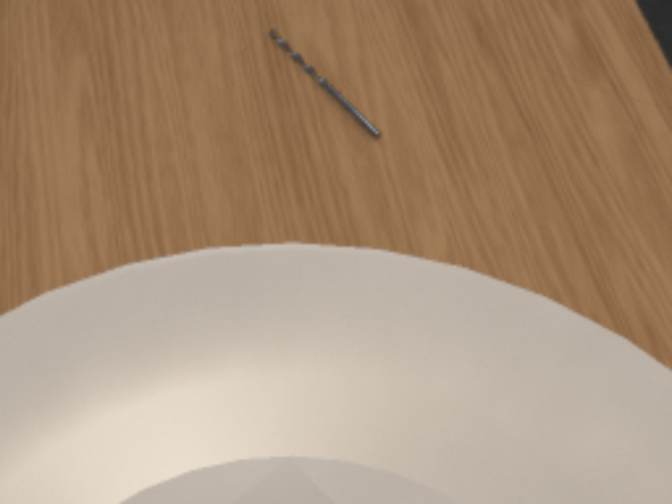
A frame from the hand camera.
From this vantage point, how far off is the plate near [413, 429]? (in cm) Tell me briefly.
Answer:
Roughly 31.8 centimetres.
Pixel [568, 171] — depth? (in cm) Answer in a sentence.
Answer:
I'd say 38.7 centimetres.
Pixel [145, 255] — depth? (in cm) Answer in a sentence.
Answer:
The depth is 35.9 centimetres.
22 centimetres — is pixel [444, 455] closer than that to the camera? (yes/no)
Answer:
No
camera to pixel [431, 381] distance pls
(in cm) Answer in a sentence.
Answer:
Pixel [431, 381] sits about 32.2 centimetres away.
Tell me the distance from the viewpoint to pixel [111, 326]. (in cm) Tell me briefly.
Answer:
Approximately 32.1 centimetres.
